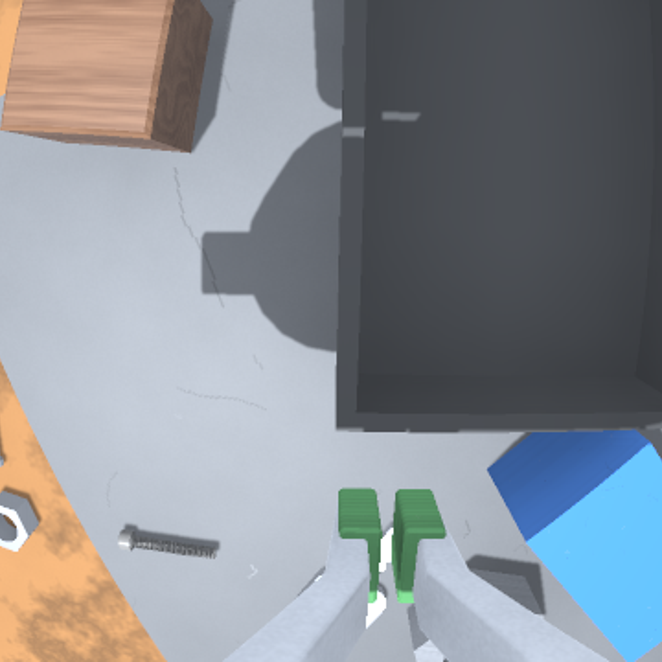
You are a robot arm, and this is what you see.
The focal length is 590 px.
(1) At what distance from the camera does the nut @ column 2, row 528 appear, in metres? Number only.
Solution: 0.163
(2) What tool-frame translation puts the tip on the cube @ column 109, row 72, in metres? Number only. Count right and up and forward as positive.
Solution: (-0.053, 0.081, 0.023)
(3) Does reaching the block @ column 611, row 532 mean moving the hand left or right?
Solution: right
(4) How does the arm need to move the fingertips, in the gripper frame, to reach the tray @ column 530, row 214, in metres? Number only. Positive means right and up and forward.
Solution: (0.041, 0.053, 0.056)
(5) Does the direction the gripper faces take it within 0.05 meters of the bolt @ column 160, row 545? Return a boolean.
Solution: False
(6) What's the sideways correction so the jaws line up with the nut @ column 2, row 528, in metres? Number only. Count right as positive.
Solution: -0.116
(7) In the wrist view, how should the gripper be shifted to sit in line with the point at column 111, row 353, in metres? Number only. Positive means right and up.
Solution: (-0.069, 0.015)
